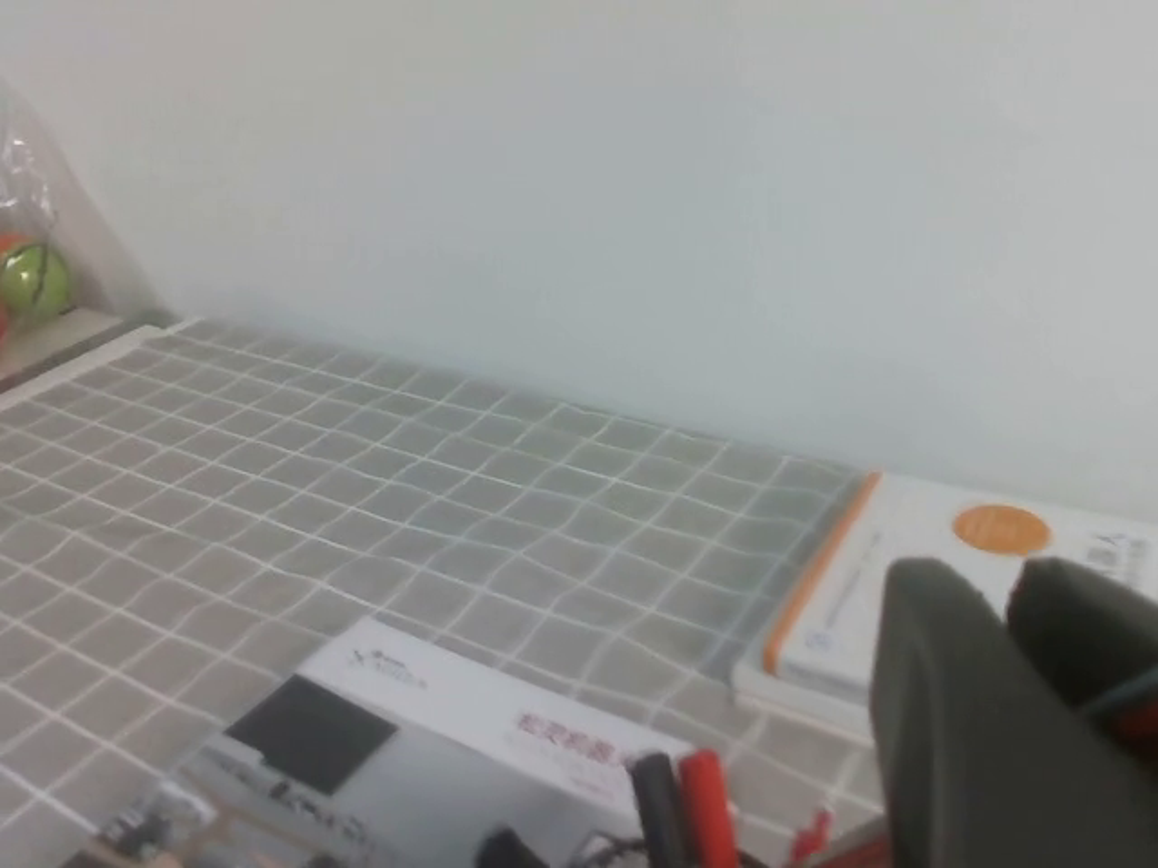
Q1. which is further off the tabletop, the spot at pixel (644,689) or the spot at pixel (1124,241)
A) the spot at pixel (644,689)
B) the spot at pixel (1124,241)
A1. B) the spot at pixel (1124,241)

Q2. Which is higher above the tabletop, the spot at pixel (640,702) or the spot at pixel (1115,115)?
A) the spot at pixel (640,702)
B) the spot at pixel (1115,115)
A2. B) the spot at pixel (1115,115)

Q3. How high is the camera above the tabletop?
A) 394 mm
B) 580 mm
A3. A) 394 mm

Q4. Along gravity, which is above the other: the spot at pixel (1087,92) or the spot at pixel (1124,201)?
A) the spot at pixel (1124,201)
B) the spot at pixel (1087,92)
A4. B) the spot at pixel (1087,92)

